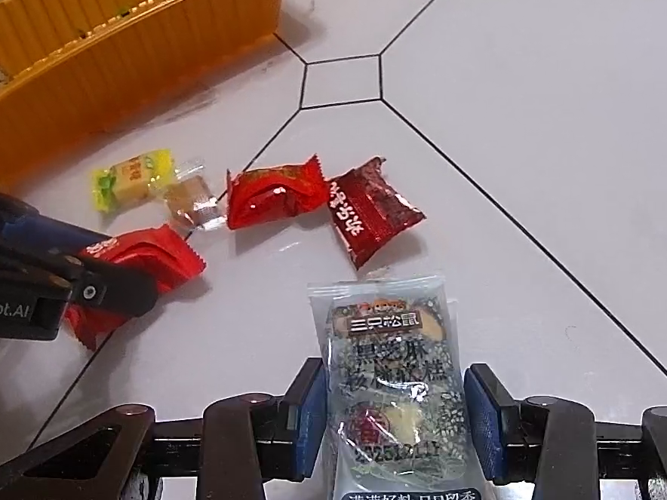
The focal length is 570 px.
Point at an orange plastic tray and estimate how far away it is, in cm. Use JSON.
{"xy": [119, 29], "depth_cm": 26.2}
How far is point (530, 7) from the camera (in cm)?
35.1
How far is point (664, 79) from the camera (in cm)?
29.3
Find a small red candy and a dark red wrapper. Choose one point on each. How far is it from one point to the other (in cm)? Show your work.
Small red candy: at (262, 196), depth ≈ 23.8 cm
Dark red wrapper: at (370, 213), depth ≈ 22.9 cm
Difference across the image ≈ 4.8 cm
Depth difference = 23.8 - 22.9 = 0.9 cm
Straight-line distance = √(difference across the image² + depth difference²) = √(4.8² + 0.9²) = 4.9 cm
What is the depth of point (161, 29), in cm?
28.9
